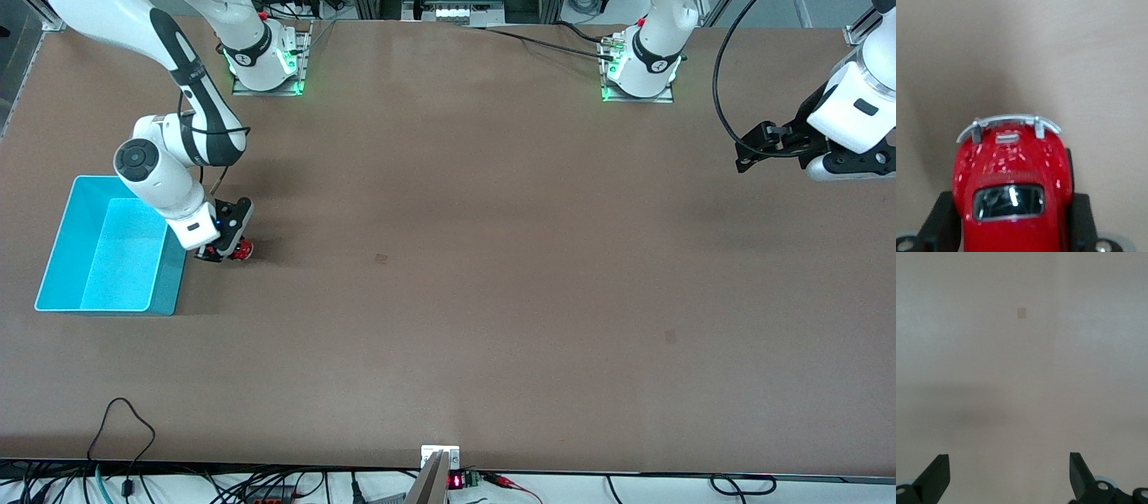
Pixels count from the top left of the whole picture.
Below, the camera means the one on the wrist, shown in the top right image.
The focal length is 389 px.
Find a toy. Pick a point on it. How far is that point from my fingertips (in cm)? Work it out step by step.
Where the fingertips would meet: pixel (1017, 216), depth ≈ 16.4 cm
Toy: pixel (1011, 235), depth ≈ 12.7 cm
Forward = object depth - fingertip depth = 12.7 - 16.4 = -3.7 cm
Right of the fingertips ≈ 0.1 cm
Down from the fingertips ≈ -0.7 cm
Straight-line distance = √(forward² + right² + down²) = √((-3.7)² + 0.1² + (-0.7)²) = 3.8 cm
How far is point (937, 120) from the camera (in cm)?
20.6
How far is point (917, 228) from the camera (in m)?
0.212
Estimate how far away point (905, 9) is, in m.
0.198
